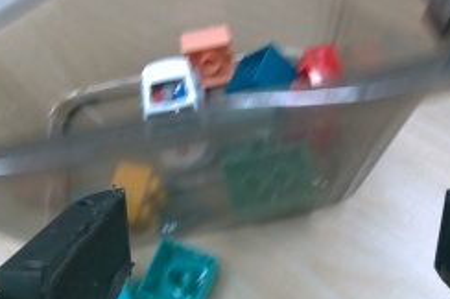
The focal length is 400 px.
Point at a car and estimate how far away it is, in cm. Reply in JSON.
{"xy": [170, 89], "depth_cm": 22.9}
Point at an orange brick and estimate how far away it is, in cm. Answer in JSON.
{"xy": [209, 48], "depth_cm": 25.8}
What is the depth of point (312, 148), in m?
0.161
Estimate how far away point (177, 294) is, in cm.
20.5
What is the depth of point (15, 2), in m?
0.333
